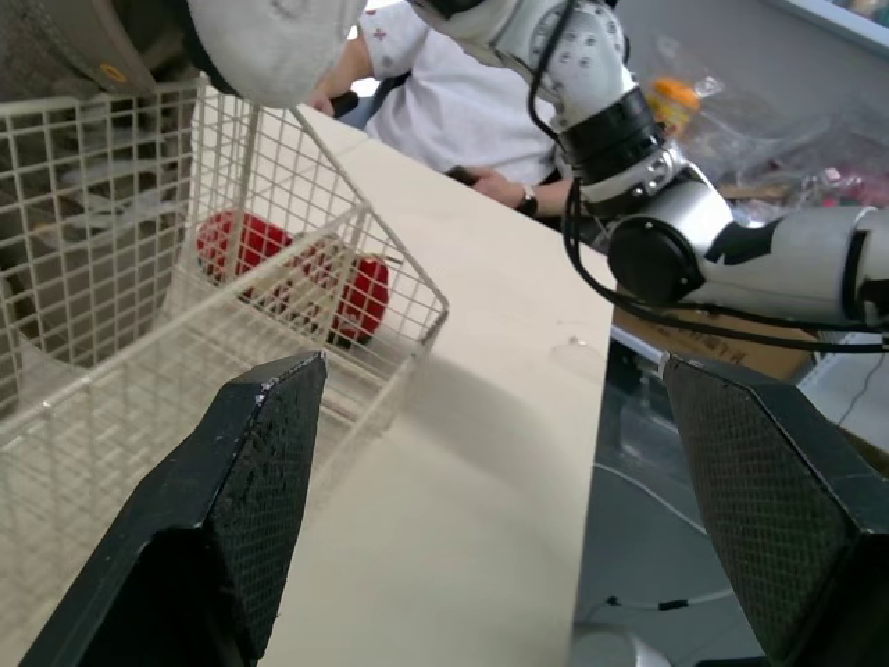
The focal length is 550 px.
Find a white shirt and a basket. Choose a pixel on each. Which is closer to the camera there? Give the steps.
White shirt: at (459, 114), depth ≈ 106.7 cm
Basket: at (196, 278), depth ≈ 38.4 cm
Comparison: 38.4 < 106.7
Closer to the camera: basket
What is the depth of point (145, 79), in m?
0.19
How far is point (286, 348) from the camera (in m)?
0.39
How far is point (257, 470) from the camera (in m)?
0.07
